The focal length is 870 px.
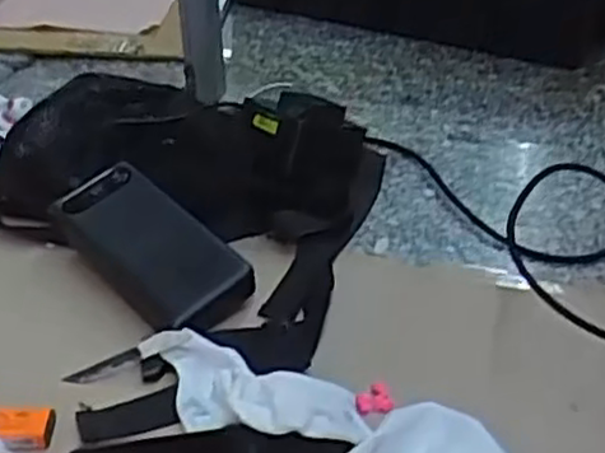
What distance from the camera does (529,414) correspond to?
55.6 cm

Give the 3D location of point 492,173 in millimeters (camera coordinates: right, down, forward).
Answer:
(155, -44, 723)

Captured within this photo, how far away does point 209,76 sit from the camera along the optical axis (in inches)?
36.47

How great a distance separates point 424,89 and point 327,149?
0.22 metres

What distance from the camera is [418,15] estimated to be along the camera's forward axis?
89.4cm

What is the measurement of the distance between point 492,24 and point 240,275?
448 mm

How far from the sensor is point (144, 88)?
2.284ft

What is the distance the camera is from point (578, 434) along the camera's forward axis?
0.56m

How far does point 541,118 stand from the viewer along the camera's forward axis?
0.79 meters

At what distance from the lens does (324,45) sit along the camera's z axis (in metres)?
0.93

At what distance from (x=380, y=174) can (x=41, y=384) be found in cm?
31.1

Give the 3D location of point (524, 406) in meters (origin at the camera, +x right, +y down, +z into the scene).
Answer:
(0.137, 0.112, 0.556)

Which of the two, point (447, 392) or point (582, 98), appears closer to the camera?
point (447, 392)

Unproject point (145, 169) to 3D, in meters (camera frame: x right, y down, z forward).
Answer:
(-0.115, -0.041, 0.631)

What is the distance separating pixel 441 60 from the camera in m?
0.90

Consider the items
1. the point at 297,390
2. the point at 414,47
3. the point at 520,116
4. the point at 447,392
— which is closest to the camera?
the point at 297,390

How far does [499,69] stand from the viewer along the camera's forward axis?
88.7 centimetres

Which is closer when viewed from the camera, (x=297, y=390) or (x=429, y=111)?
(x=297, y=390)

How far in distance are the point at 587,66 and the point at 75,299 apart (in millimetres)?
564

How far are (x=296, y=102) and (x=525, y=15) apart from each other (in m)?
0.33

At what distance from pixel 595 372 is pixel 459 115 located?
315 millimetres

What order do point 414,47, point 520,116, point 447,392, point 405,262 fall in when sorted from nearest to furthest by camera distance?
point 447,392
point 405,262
point 520,116
point 414,47

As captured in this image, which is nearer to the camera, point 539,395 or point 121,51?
point 539,395
